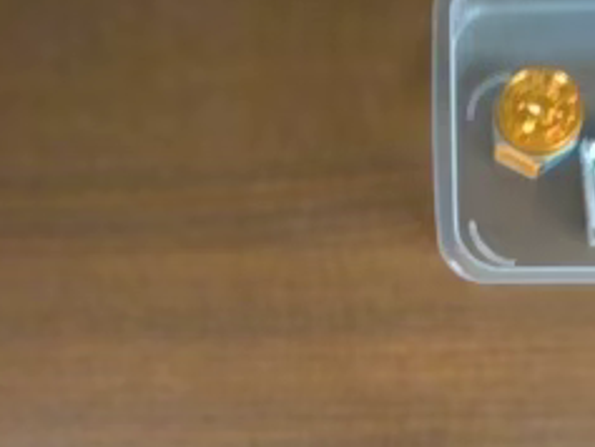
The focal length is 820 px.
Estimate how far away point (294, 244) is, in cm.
43.0
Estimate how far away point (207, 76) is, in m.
0.441
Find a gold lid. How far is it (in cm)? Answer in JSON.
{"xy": [541, 106], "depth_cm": 38.0}
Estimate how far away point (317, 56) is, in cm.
44.1
